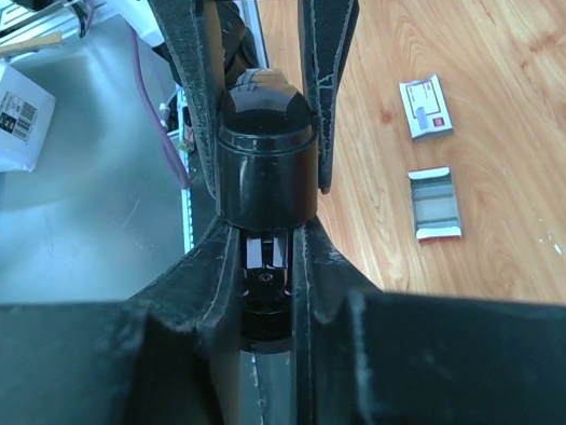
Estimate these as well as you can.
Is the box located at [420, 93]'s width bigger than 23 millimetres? yes
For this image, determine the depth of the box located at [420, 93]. 0.472 metres
